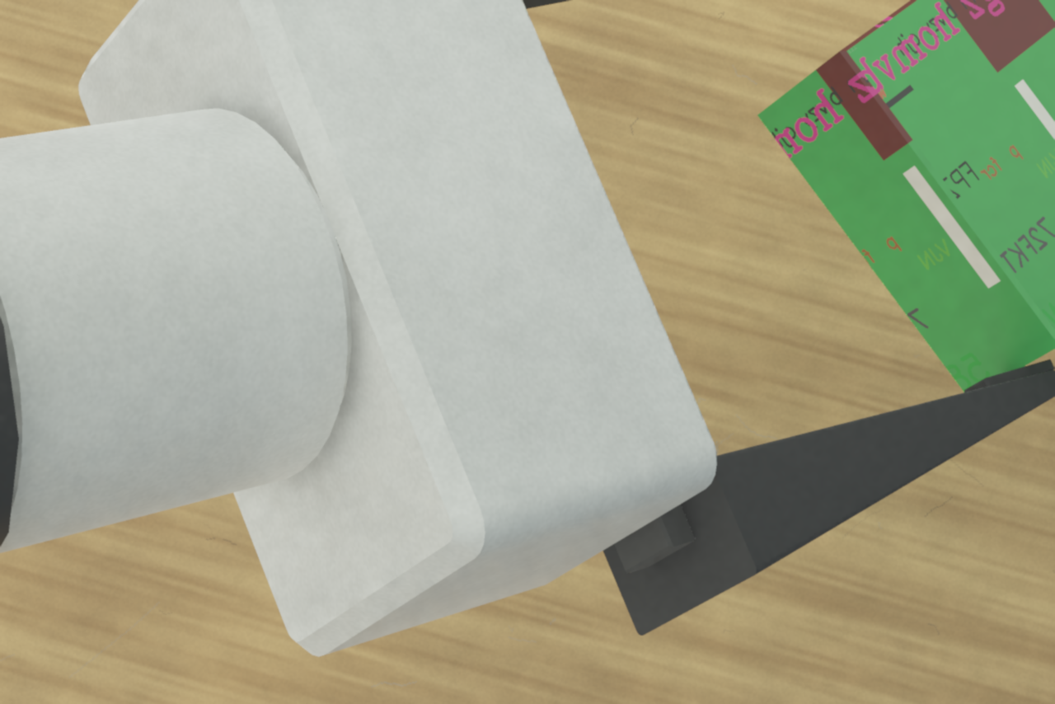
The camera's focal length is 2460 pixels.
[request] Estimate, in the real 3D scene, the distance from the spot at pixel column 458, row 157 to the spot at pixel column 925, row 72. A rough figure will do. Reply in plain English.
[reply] Estimated: 5 inches.
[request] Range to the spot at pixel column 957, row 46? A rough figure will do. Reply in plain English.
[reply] About 19 inches from the camera.
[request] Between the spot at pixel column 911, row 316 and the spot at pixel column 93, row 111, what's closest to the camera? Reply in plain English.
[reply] The spot at pixel column 93, row 111 sits closer.
